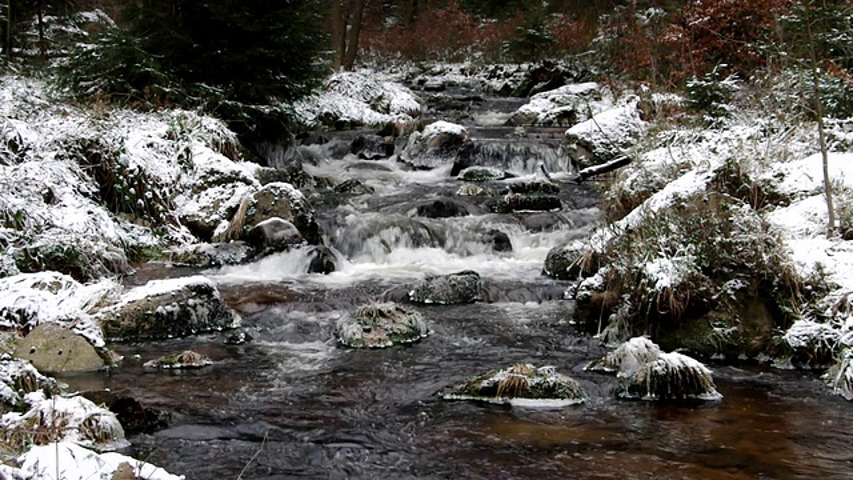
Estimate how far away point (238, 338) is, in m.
7.39
